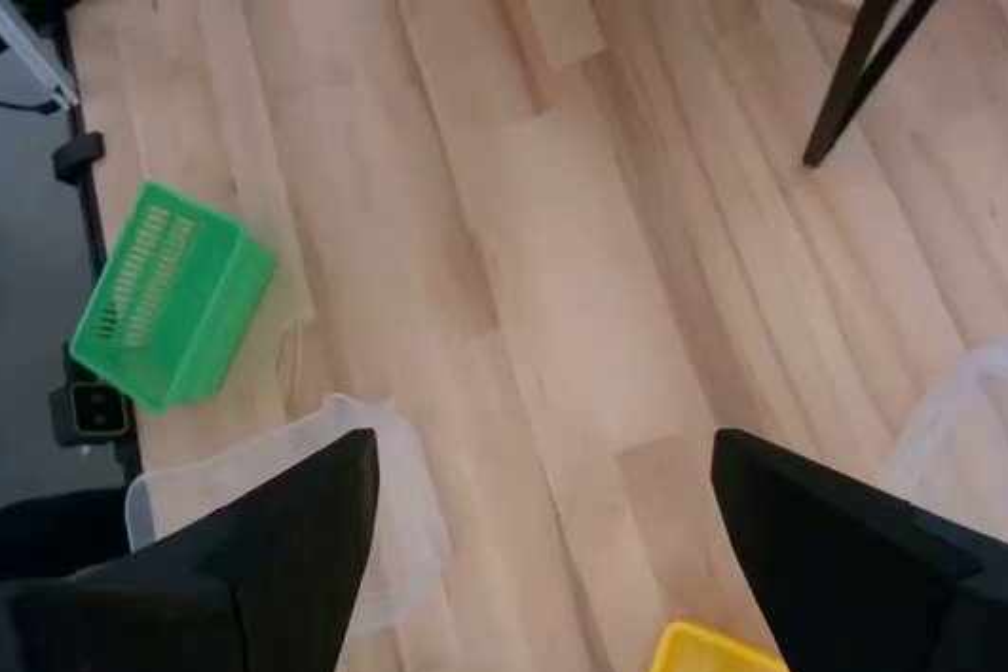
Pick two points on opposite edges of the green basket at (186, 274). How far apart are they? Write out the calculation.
Actual span: about 12.1 cm
Edge pixels: (103, 272), (240, 337)
Apparent span = sqrt((240 - 103)^2 + (337 - 272)^2) = 152 px
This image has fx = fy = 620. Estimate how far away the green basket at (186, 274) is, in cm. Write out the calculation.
Depth = focal length * actual span / apparent span = 620 * 12.1 / 152 = 49.4 cm
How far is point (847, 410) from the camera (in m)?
0.358
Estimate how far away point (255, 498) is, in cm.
7.6
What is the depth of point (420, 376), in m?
0.446
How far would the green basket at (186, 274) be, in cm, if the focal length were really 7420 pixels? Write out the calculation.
Depth = focal length * actual span / apparent span = 7420 * 12.1 / 152 = 590.7 cm
